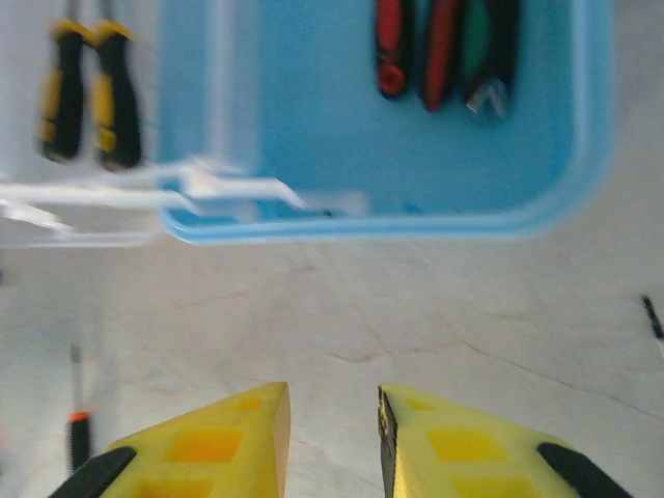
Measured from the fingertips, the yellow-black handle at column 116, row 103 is 13.5 centimeters away.
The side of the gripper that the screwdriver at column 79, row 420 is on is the left.
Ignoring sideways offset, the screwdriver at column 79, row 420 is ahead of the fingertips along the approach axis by 13.4 centimeters.
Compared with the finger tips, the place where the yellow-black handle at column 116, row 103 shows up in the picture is higher.
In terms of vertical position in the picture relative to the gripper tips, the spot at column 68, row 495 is further down.
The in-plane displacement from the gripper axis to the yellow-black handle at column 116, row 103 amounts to 8.1 centimeters to the left and 5.5 centimeters up.
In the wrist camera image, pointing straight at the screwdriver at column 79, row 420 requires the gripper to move down.
